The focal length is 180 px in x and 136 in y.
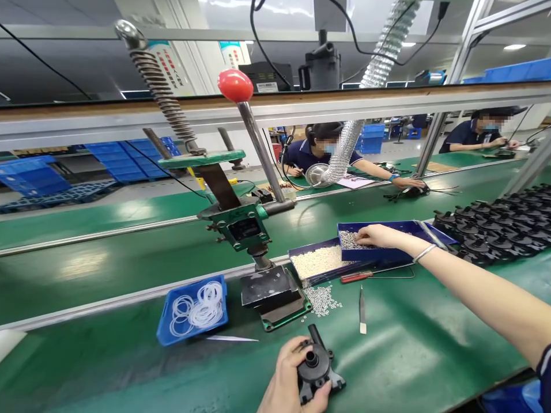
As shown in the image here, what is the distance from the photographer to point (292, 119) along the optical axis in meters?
0.315

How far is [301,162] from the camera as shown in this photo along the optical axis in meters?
1.235

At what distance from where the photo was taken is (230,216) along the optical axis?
243 mm

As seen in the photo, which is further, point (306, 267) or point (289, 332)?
point (306, 267)

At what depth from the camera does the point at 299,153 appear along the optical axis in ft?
4.102

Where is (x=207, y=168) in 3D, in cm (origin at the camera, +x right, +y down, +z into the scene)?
(-6.7, -5.1, 20.4)

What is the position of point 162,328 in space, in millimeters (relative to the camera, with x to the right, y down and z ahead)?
(-214, 316, 397)

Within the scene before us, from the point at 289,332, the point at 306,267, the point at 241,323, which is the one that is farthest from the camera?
the point at 306,267

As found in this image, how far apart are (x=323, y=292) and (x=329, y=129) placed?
0.986 m

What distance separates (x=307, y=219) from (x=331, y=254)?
475mm

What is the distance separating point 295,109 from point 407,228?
0.477 metres

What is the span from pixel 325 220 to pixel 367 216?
0.208m

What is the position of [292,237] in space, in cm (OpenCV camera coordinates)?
(10.2, 23.9, 105.1)

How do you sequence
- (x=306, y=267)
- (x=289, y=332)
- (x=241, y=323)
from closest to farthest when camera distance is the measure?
1. (x=289, y=332)
2. (x=241, y=323)
3. (x=306, y=267)

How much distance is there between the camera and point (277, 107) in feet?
1.003

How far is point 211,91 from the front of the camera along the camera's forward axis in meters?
2.965

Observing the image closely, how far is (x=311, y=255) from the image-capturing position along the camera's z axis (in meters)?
0.523

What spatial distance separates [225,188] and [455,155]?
6.772 ft

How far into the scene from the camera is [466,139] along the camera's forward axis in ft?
4.447

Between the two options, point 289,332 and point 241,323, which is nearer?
point 289,332

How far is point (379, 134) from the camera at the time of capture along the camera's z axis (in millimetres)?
3811

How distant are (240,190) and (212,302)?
0.795 meters
